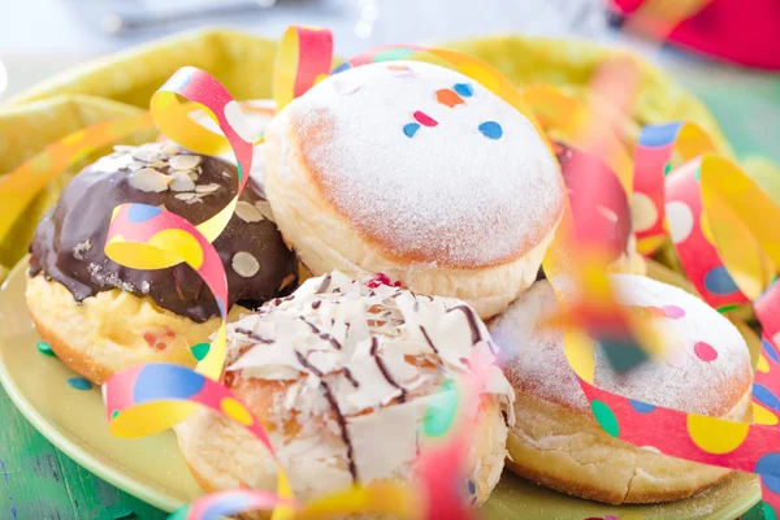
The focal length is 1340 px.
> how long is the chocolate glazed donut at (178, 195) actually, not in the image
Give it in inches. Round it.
~3 in.
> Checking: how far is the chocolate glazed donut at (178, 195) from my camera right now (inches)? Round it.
~17 in.
